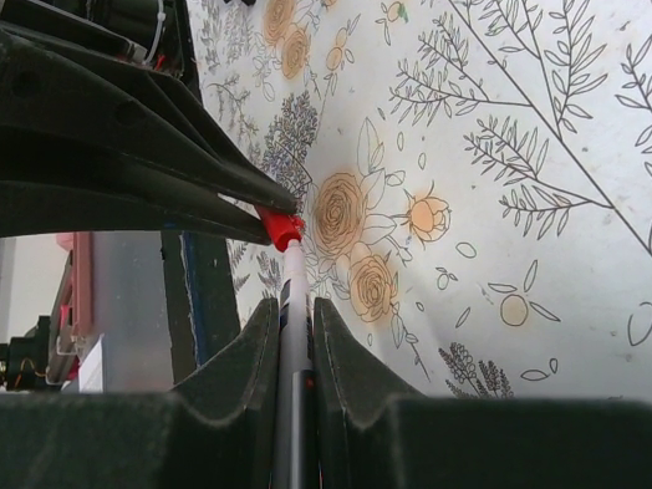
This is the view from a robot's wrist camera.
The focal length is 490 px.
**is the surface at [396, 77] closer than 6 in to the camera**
no

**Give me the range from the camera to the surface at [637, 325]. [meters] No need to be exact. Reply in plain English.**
The distance between the lens and the surface at [637, 325] is 0.12 m.

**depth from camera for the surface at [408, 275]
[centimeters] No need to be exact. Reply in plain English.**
Measured from the camera, the surface at [408, 275] is 18 cm away.

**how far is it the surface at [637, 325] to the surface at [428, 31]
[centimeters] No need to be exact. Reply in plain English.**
Taking depth into account, the surface at [637, 325] and the surface at [428, 31] are 12 cm apart.

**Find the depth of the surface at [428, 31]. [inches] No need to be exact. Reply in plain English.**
The surface at [428, 31] appears at a camera distance of 7 in.

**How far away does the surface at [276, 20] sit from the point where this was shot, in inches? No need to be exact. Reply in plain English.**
The surface at [276, 20] has a depth from the camera of 11 in.

